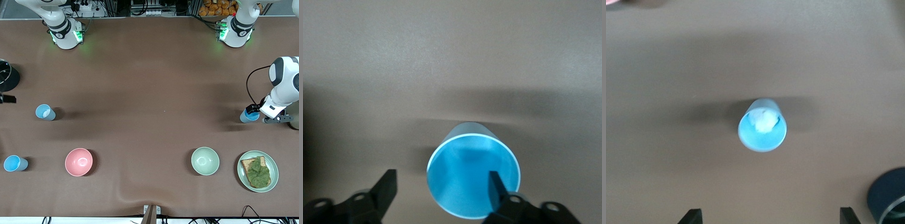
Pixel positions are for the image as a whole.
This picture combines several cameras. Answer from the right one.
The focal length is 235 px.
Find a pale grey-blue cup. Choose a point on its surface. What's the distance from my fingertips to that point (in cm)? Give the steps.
Where the fingertips would meet: at (772, 211), depth ~ 16.4 cm
Pale grey-blue cup: at (763, 125), depth ~ 44.0 cm
Ahead = object depth - fingertip depth = 44.0 - 16.4 = 27.6 cm
Right of the fingertips ~ -3.5 cm
Down from the fingertips ~ -6.1 cm
Straight-line distance = sqrt(ahead**2 + right**2 + down**2) = sqrt(27.6**2 + (-3.5)**2 + (-6.1)**2) = 28.5 cm
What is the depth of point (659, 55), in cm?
39.9
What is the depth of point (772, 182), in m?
0.528
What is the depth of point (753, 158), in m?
0.499
